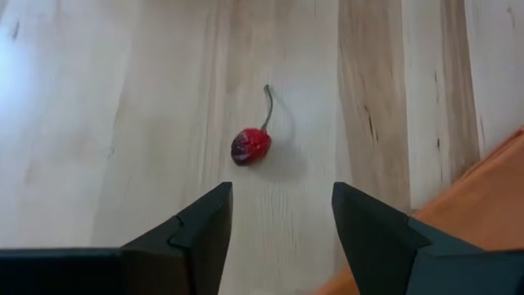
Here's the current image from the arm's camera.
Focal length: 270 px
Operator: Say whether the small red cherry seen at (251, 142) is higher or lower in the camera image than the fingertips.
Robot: In the camera image, the small red cherry seen at (251, 142) appears higher than the fingertips.
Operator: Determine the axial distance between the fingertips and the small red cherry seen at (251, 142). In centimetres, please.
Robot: Still 3.6 cm.
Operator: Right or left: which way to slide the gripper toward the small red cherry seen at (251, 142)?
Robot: I'd say left.
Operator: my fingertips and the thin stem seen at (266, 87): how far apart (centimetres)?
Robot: Looks like 8.1 cm.
